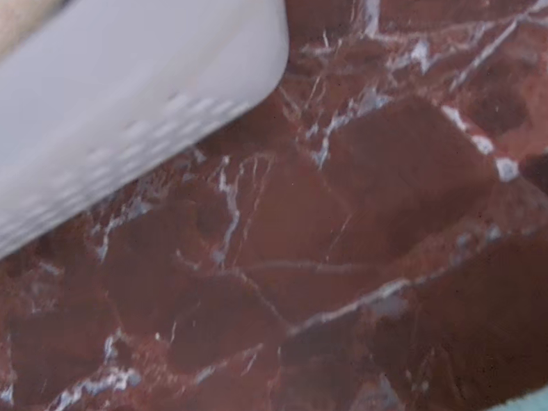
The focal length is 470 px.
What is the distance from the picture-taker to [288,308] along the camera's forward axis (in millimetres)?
152

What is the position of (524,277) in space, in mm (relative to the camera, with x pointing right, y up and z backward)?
(72, -19, -127)

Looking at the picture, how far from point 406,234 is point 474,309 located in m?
0.029

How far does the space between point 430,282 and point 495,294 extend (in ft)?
0.061

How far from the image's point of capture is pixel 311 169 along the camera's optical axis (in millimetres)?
152

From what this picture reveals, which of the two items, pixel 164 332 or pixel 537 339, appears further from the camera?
pixel 164 332

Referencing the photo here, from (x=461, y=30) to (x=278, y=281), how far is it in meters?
0.089

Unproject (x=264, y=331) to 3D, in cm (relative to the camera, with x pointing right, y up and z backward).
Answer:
(-0.3, -4.0, -15.5)

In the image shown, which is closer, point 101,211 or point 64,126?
point 64,126

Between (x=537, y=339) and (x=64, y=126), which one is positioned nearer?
(x=64, y=126)

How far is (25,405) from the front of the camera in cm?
19.1

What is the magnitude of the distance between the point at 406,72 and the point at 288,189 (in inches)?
1.91

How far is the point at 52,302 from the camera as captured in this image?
0.616 ft

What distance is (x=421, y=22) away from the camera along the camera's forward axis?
0.467 feet

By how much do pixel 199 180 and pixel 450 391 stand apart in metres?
0.104

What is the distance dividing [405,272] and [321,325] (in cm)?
3.1

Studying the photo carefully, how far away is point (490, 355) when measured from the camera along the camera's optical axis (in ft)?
0.422

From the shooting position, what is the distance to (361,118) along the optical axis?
0.483ft

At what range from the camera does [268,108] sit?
0.520 ft

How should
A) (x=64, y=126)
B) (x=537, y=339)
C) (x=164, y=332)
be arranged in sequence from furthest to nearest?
(x=164, y=332) → (x=537, y=339) → (x=64, y=126)

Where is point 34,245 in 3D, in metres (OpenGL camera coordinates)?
(-0.094, -0.016, -0.192)

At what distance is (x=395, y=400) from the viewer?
137 millimetres

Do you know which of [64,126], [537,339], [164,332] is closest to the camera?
[64,126]
